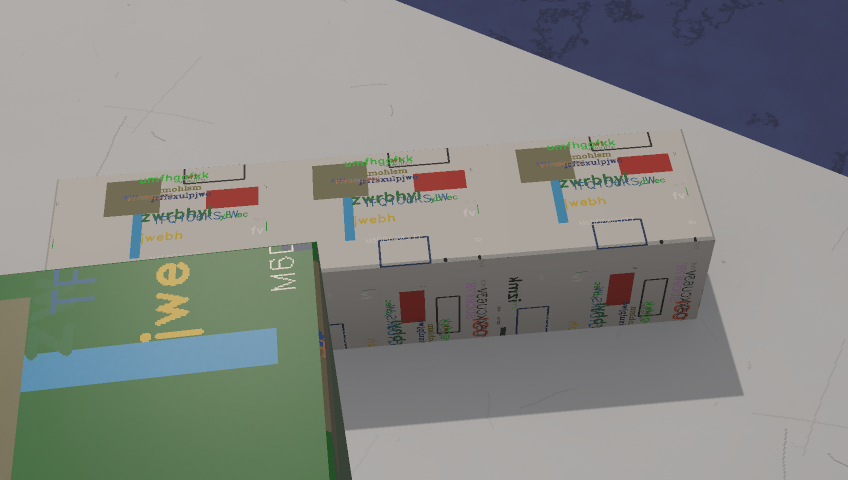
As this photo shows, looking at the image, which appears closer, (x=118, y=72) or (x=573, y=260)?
(x=573, y=260)

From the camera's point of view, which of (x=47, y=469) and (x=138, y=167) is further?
(x=138, y=167)

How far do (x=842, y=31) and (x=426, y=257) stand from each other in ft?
5.44

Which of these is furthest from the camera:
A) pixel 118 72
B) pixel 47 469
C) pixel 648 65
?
pixel 648 65

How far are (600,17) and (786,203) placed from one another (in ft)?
4.98

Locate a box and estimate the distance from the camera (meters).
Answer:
(432, 232), 0.362 meters

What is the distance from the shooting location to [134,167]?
1.438 ft

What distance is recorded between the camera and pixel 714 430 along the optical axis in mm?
365

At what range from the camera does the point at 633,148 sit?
0.38 meters

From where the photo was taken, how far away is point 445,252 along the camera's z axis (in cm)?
35.8

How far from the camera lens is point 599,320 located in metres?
0.39

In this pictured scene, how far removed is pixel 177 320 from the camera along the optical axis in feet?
0.63

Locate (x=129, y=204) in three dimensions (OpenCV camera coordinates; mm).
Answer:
(-89, -11, 373)

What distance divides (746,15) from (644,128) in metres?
1.53

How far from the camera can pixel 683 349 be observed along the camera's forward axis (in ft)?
1.26

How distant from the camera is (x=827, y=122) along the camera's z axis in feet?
5.71

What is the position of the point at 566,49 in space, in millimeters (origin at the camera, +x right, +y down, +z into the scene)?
(213, -284, 1850)

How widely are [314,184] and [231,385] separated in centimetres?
19.6
